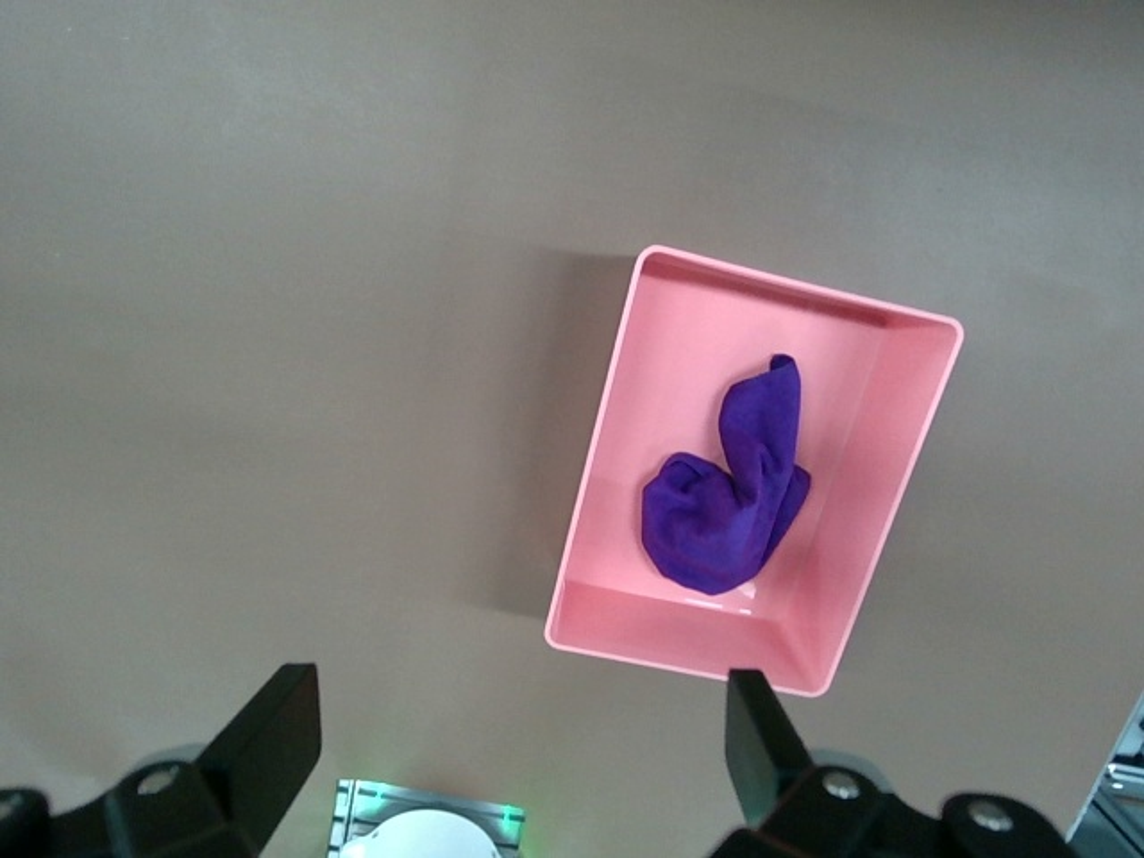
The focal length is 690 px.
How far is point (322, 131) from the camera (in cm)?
53.7
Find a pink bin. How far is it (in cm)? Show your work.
Location: (705, 322)
Edges: (592, 442), (892, 517)
Span in pixels = sqrt((892 - 592)^2 + (517 - 442)^2) = 309 px
Actual span ≈ 25.0 cm
Depth = focal length * actual span / span in pixels = 690 * 25.0 / 309 = 55.8 cm
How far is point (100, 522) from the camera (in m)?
0.627
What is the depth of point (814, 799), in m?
0.102
